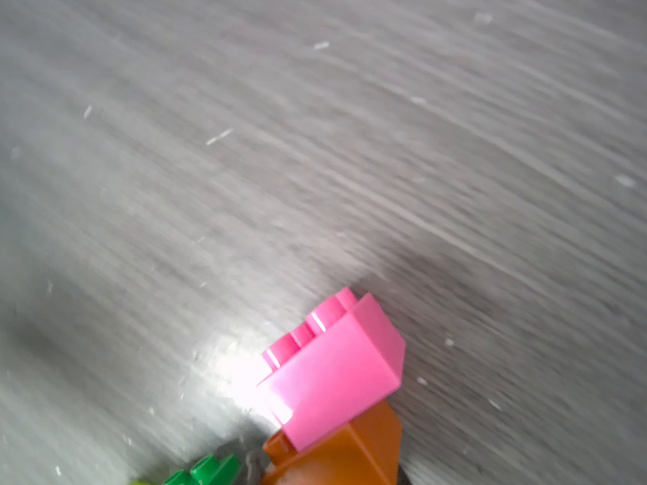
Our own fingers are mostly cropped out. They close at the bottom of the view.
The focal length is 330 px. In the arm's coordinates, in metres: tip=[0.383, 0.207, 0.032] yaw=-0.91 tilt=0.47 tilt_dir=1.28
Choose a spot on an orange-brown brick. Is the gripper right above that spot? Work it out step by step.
Orange-brown brick: pixel (334, 482)
Spot straight below the gripper: (331, 472)
Offset right in the picture ~ 0.005 m
Offset up in the picture ~ 0.009 m, ignoring height (the point only appears below the landing spot because of the viewpoint)
Picture right, in the arm's axes = (cos(yaw), sin(yaw)) = (cos(-0.91), sin(-0.91)) = (0.614, -0.790)
Picture up, in the arm's axes = (-sin(yaw), cos(yaw)) = (0.790, 0.614)
Move = offset right * picture right + offset up * picture up = 0.005 * (0.614, -0.790) + 0.009 * (0.790, 0.614) = (0.010, 0.002) m
Target = tip + move = (0.383, 0.207) + (0.010, 0.002) = (0.393, 0.209) m
Length of the move = sqrt(0.010**2 + 0.002**2) = 0.010 m
Lined up (within 0.02 m)? 0.010 < 0.02, so yes
